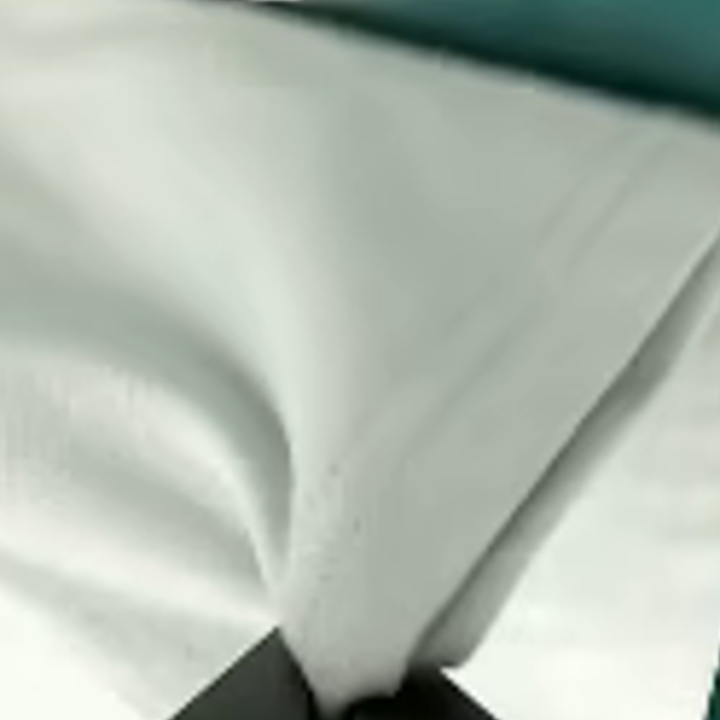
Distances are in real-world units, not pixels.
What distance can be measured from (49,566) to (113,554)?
0.055 feet

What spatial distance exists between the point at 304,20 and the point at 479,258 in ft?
0.169

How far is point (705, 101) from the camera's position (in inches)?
8.78

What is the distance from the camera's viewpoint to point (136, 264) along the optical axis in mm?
249

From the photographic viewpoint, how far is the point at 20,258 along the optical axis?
25.6 centimetres

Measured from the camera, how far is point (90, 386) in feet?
0.839

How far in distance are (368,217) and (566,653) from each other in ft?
0.310

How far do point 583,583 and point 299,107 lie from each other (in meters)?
0.102

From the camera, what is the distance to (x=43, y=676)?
11.49 inches

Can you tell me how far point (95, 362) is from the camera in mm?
254

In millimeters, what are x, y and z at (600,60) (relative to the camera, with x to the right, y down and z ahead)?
(39, -49, 225)

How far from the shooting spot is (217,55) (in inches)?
9.19

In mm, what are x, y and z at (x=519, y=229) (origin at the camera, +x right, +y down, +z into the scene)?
(27, -22, 229)

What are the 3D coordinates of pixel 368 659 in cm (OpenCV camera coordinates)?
(0.1, 3.3, 14.5)

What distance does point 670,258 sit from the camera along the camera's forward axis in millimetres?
226

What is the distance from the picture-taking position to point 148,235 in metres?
0.247

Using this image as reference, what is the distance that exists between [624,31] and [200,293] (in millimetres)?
86
